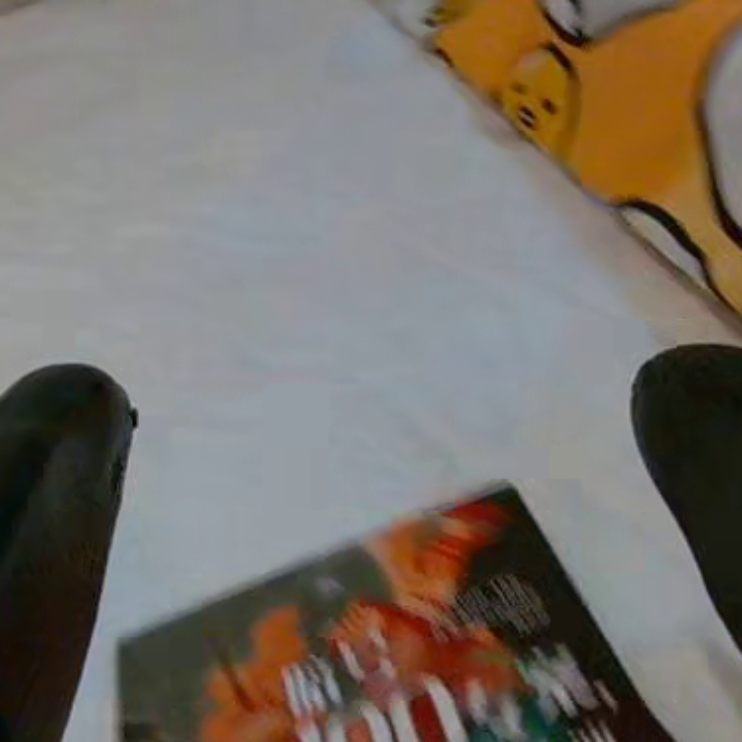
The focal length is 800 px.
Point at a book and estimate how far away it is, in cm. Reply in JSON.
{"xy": [422, 673], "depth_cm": 21.6}
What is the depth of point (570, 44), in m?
0.451
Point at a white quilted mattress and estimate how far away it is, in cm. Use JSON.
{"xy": [212, 188], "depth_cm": 52.4}
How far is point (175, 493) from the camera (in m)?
0.312
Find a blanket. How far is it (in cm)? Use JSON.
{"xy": [731, 54], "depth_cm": 33.0}
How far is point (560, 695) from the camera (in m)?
0.200
